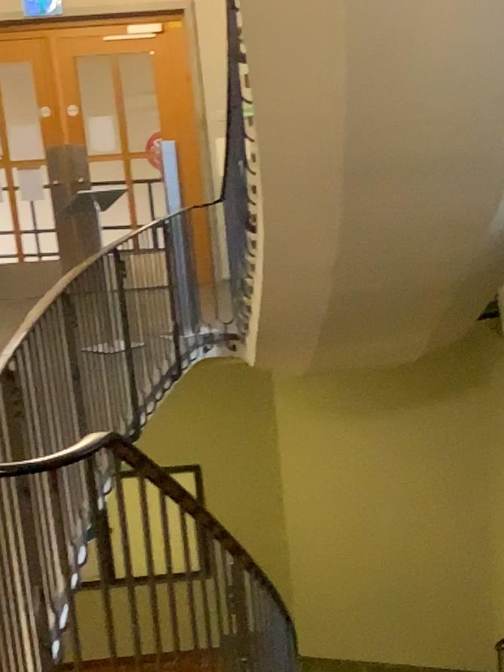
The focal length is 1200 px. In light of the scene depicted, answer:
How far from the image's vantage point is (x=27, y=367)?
3.80 meters

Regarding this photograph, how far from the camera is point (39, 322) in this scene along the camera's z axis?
3951 millimetres

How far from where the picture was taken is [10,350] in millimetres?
3735

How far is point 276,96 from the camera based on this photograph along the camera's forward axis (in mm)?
4602

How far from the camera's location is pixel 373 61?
4.45 m
